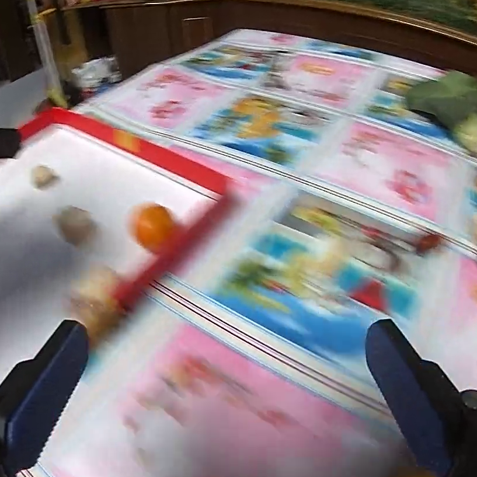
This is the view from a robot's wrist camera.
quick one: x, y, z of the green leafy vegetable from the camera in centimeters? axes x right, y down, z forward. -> (24.9, -12.7, 30.5)
